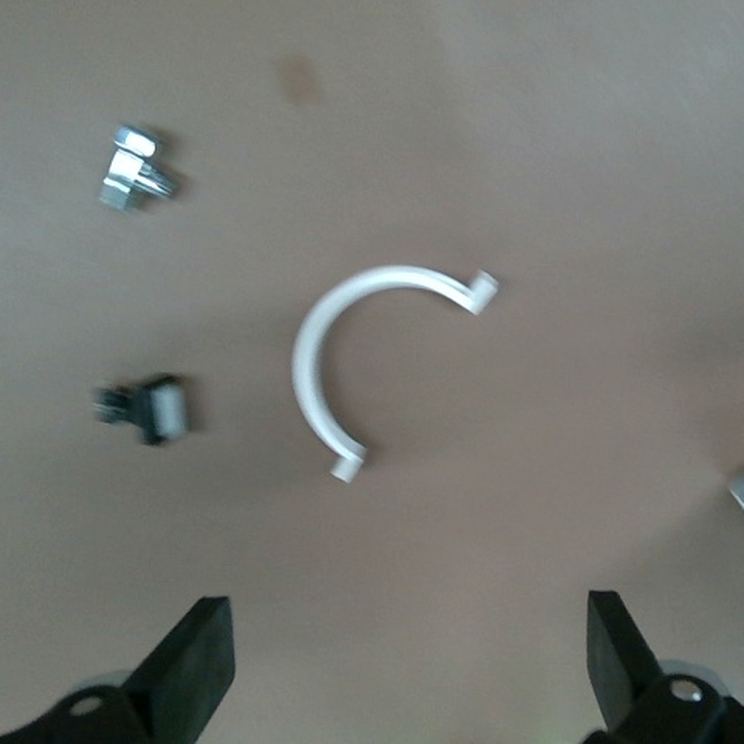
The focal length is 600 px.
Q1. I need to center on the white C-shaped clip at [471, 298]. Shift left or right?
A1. Right

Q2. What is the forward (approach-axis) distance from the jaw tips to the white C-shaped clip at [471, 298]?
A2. 280 millimetres

